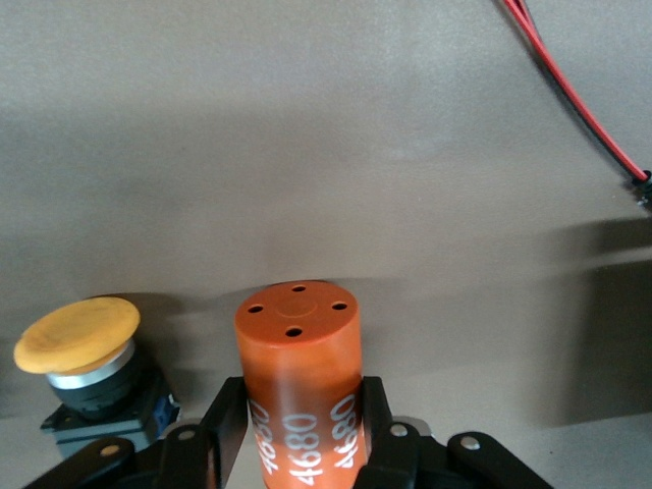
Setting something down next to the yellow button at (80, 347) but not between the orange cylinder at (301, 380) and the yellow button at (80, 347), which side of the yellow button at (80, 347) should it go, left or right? Left
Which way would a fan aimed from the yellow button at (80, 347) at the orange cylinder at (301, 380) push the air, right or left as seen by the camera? Right
